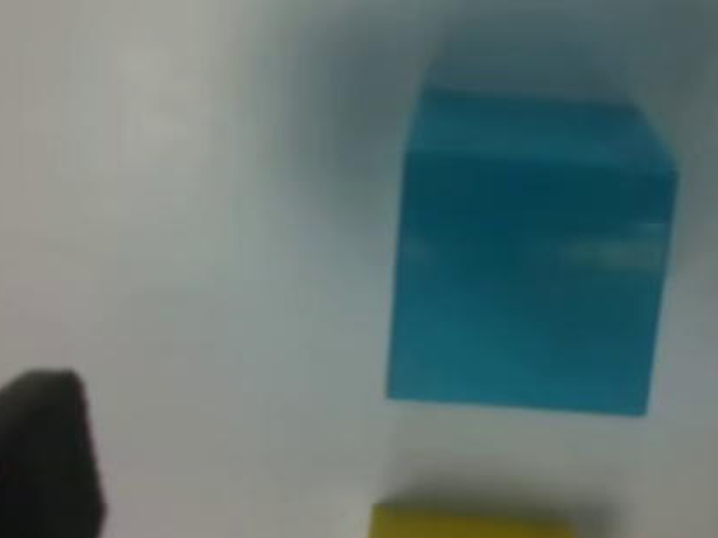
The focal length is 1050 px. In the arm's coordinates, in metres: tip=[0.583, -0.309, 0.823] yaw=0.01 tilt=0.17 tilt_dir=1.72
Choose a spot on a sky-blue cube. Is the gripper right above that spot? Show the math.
Sky-blue cube: pixel (533, 252)
Where the gripper would land: (485, 300)
Gap right in the picture ≈ 0.006 m
Gap up in the picture ≈ 0.007 m
Picture right, in the arm's axes = (cos(yaw), sin(yaw)) = (cos(0.01), sin(0.01)) = (1.000, 0.010)
Picture up, in the arm's axes = (-sin(yaw), cos(yaw)) = (-0.010, 1.000)
Move = gap right * picture right + gap up * picture up = 0.006 * (1.000, 0.010) + 0.007 * (-0.010, 1.000) = (0.006, 0.007) m
New position = tip + move = (0.583, -0.309) + (0.006, 0.007) = (0.589, -0.302) m
Length of the move = sqrt(0.006^2 + 0.007^2) = 0.009 m
Lined up (within 0.02 m)? 0.009 < 0.02, so yes
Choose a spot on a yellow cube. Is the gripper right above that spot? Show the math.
Yellow cube: pixel (474, 535)
Where the gripper would land: (485, 300)
Gap right in the picture ≈ -0.002 m
Gap up in the picture ≈ -0.063 m
Picture right, in the arm's axes = (cos(yaw), sin(yaw)) = (cos(0.01), sin(0.01)) = (1.000, 0.010)
Picture up, in the arm's axes = (-sin(yaw), cos(yaw)) = (-0.010, 1.000)
Move = gap right * picture right + gap up * picture up = -0.002 * (1.000, 0.010) + (-0.063) * (-0.010, 1.000) = (-0.001, -0.063) m
New position = tip + move = (0.583, -0.309) + (-0.001, -0.063) = (0.582, -0.372) m
Length of the move = sqrt((-0.001)^2 + (-0.063)^2) = 0.063 m
Lined up (within 0.02 m)? 0.063 >= 0.02, so no
